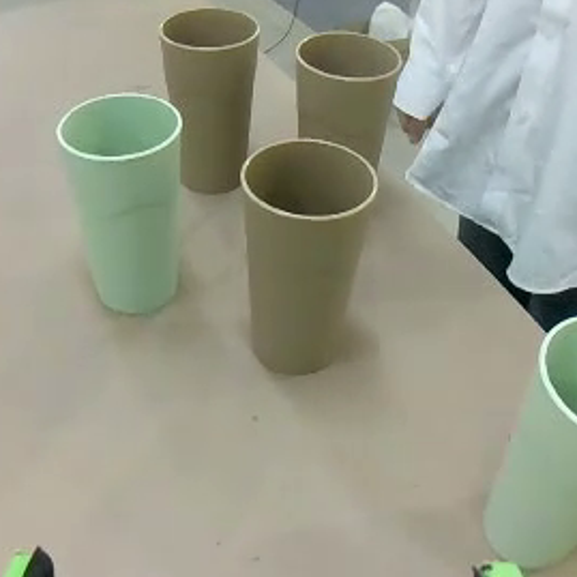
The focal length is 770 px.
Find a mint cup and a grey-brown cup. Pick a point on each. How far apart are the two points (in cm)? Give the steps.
Mint cup: at (114, 213), depth ≈ 53.4 cm
Grey-brown cup: at (309, 187), depth ≈ 52.9 cm
Offset across the image ≈ 13.8 cm
Depth offset = 53.4 − 52.9 = 0.5 cm
Distance = √(offset across the image² + depth offset²) = √(13.8² + 0.5²) = 13.8 cm
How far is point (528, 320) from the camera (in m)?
0.608
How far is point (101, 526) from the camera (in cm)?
49.0
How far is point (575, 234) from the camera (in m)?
0.741
